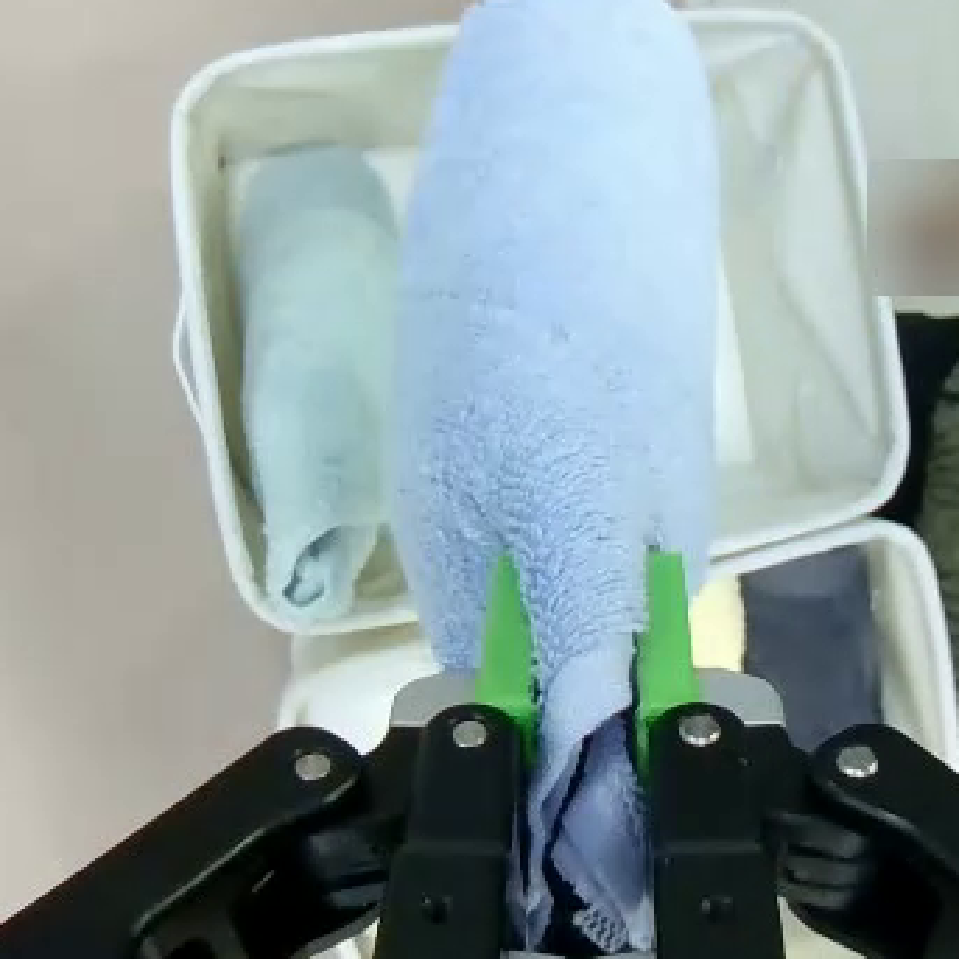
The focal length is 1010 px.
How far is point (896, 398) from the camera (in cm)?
42.9
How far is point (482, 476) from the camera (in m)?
0.153
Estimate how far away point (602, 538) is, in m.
0.144
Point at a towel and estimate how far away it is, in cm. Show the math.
Location: (560, 230)
Endpoints: (394, 446), (710, 453)
Span in the image = √((710 - 394)² + (453 - 446)²) = 316 px
Actual span ≈ 5.3 cm
Distance from the camera = focal length · actual span / span in the image = 1010 · 5.3 / 316 = 16.9 cm
